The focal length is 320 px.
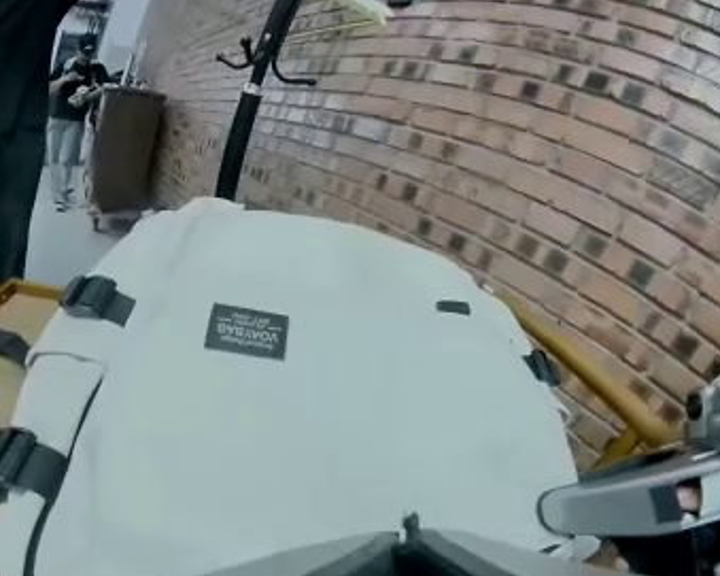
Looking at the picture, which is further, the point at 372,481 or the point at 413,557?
the point at 372,481

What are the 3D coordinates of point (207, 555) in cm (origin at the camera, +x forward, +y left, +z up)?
(9.7, 6.8, -10.4)

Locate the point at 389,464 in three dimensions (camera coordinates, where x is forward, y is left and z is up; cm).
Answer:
(14.4, -1.4, -8.8)

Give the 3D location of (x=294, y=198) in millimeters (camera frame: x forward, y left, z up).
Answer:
(1133, 224, 308)

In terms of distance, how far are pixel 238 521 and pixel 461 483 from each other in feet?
0.377

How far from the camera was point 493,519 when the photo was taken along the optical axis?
0.131 m

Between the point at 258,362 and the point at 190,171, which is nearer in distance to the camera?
the point at 258,362

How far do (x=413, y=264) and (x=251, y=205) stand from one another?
3.912ft

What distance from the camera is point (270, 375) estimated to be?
0.163m

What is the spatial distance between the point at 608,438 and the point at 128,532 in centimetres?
71.5

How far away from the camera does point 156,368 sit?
14.8 cm

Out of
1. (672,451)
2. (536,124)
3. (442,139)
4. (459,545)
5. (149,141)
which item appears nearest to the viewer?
(459,545)

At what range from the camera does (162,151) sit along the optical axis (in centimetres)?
232.0

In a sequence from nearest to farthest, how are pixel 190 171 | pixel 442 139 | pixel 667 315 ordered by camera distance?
1. pixel 667 315
2. pixel 442 139
3. pixel 190 171

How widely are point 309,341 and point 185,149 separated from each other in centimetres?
223.8

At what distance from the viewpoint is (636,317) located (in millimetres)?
456

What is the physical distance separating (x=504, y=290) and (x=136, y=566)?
68.6 centimetres

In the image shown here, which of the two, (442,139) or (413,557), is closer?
(413,557)

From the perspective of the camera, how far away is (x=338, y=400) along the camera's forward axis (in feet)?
0.535

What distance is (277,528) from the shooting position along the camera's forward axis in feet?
0.364

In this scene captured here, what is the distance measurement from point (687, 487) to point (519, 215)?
60.9cm

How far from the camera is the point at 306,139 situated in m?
1.089

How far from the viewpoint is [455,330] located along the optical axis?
0.234 m
